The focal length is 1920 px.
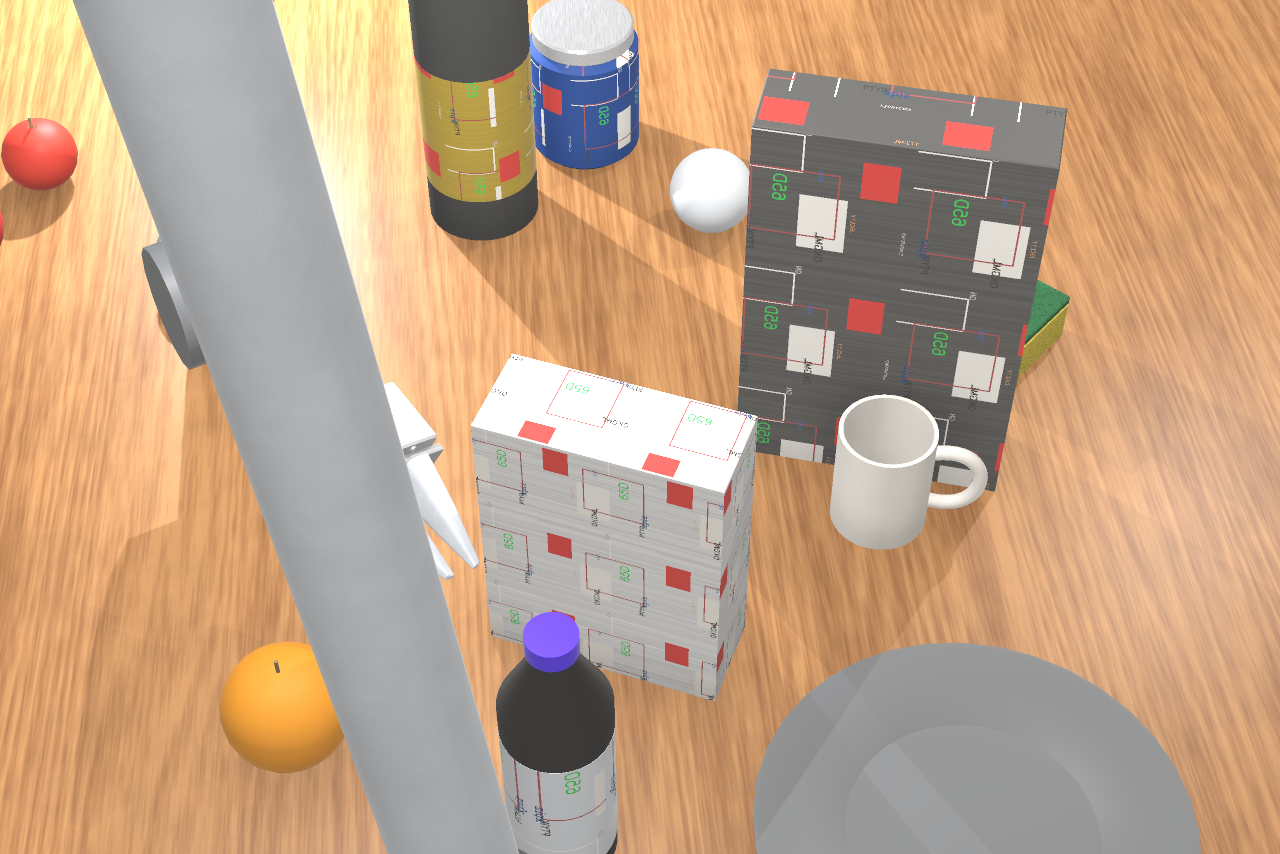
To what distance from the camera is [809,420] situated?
133.8cm

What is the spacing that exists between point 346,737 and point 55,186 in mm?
886

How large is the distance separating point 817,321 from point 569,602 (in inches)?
9.85

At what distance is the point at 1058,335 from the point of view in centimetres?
144.8

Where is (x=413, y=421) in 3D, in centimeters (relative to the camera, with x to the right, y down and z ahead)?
(-14.4, -0.4, 122.0)

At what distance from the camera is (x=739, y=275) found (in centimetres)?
150.3

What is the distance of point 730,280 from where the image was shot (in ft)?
4.918

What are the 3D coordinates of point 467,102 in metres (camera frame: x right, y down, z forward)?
(-0.129, -0.242, 1.432)

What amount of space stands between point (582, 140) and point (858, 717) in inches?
22.75

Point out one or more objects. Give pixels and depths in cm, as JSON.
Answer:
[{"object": "box", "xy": [891, 259], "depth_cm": 121.5}, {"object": "ball", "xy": [710, 190], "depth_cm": 148.9}]

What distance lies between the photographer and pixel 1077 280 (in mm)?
1498

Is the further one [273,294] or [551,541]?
[551,541]

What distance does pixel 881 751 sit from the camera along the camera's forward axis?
1197 mm

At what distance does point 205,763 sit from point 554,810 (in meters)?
0.254

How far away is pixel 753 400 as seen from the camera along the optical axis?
1337mm

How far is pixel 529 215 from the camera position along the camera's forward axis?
5.057 ft

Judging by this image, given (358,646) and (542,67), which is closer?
(358,646)

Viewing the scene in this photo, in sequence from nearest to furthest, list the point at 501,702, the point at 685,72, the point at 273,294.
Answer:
1. the point at 273,294
2. the point at 501,702
3. the point at 685,72
